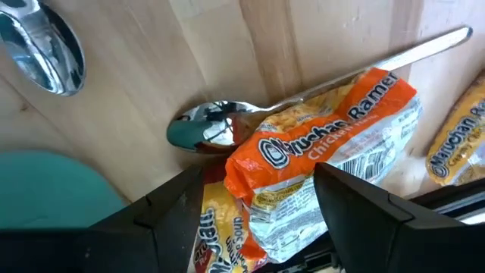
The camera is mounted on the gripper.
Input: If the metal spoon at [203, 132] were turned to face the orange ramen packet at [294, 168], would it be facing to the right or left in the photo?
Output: Right
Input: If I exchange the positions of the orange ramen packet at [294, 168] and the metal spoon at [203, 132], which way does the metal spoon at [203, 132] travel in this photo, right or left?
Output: Right
